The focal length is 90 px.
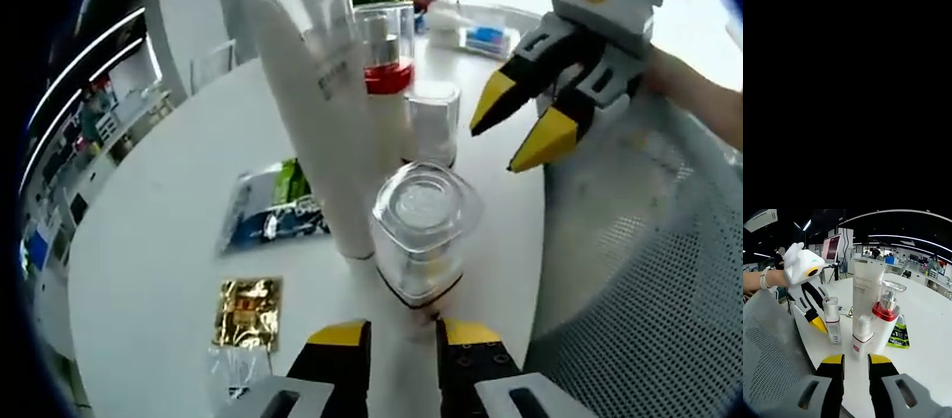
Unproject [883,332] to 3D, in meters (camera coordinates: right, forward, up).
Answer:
(0.055, 0.133, -0.029)

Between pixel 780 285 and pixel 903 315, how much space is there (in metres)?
0.42

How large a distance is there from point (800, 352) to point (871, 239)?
6072 millimetres

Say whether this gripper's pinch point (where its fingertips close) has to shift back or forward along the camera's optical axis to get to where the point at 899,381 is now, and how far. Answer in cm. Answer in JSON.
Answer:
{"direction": "back", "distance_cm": 8.2}

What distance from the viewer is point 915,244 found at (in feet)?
9.62

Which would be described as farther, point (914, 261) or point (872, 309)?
point (914, 261)

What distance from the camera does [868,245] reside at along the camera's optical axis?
4.37 m

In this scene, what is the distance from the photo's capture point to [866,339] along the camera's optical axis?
0.14 metres

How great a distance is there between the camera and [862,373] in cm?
16.2

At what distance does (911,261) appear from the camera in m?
3.37

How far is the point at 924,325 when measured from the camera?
10.10 inches

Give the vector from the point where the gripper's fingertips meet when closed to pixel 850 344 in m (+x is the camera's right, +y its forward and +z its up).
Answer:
(-0.017, 0.097, -0.023)

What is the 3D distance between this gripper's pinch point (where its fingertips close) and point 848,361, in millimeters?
83

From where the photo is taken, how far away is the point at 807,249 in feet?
0.44

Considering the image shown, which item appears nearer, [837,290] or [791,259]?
[791,259]

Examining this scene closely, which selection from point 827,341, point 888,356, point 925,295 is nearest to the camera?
point 888,356

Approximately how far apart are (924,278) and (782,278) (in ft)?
7.92

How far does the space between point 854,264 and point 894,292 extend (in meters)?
0.09

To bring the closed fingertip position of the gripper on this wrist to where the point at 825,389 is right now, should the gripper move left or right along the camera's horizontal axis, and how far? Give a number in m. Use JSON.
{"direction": "left", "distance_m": 0.040}

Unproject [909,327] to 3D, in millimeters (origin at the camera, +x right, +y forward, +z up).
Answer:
(207, 258, -47)

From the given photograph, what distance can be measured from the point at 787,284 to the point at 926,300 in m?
0.68

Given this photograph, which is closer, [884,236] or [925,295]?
[925,295]

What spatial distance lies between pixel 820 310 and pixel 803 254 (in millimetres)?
242

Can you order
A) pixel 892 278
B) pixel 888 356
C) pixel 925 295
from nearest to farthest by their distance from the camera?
pixel 888 356 → pixel 925 295 → pixel 892 278

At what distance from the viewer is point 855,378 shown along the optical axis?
15.2cm

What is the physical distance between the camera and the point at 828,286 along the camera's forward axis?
548mm

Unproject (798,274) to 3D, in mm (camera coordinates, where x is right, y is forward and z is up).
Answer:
(-87, 133, 66)
